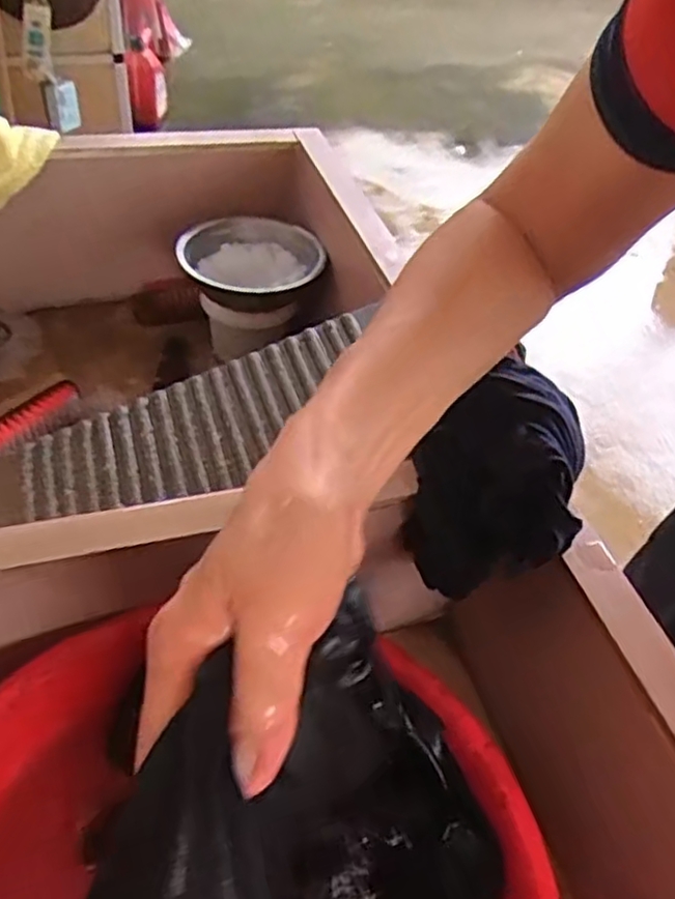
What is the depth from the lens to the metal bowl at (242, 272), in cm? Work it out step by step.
Opposite edges: (175, 259), (328, 259)
Physical size across the line of sight: about 17.6 cm
Size in pixels = 328 - 175 = 153 px
Focal length: about 730 px
Depth = focal length * physical size / size in pixels = 730 * 17.6 / 153 = 84.0 cm
